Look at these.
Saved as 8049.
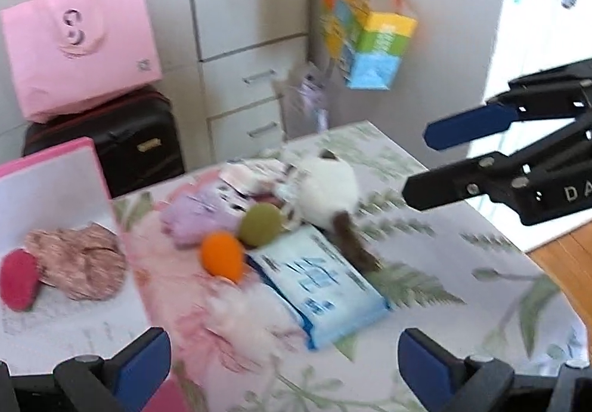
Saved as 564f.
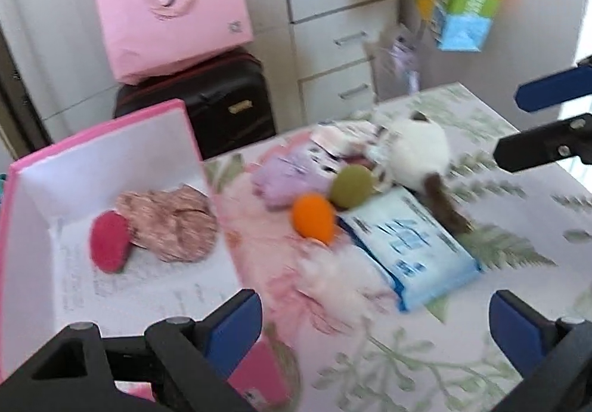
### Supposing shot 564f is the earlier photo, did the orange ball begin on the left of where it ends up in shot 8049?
no

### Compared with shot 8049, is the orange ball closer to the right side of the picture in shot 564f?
yes

